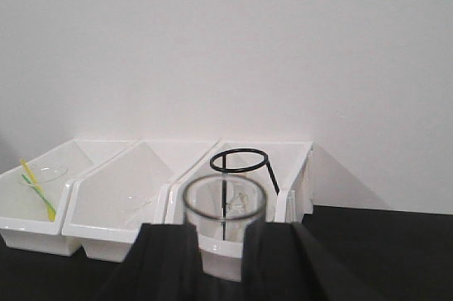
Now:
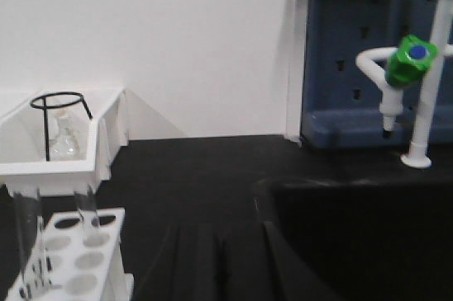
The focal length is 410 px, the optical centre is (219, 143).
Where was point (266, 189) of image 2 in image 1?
out of view
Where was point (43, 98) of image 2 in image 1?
[223, 155]
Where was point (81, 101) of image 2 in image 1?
[265, 163]
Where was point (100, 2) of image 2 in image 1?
[293, 44]
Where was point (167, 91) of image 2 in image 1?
[368, 149]
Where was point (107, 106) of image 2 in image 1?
[295, 173]
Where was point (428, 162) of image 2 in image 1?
out of view
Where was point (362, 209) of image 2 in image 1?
out of view
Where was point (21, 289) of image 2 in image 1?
out of view
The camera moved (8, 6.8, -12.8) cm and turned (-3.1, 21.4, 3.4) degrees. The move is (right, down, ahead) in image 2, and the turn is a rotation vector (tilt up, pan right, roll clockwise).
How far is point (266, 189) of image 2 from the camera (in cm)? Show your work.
Match in image 1: out of view, so can't triangulate
Estimated depth ~ 62.6 cm
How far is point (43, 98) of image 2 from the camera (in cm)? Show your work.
Match in image 1: (223, 155)
Lens distortion: small
Without the rotation = (223, 155) rotated by (3.1, -21.4, -3.4) degrees = (63, 137)
Disparity in y = 137 - 98 = 39 px
Pixels from centre = 137 - 143 = -6 px
Depth = (focal length * move down - pixels from centre * move ahead) / disparity = (410 * 6.8 - (-6) * (-12.8)) / 39 = (2788 - 76.8) / 39 = 2711.2 / 39 = 69.5 cm
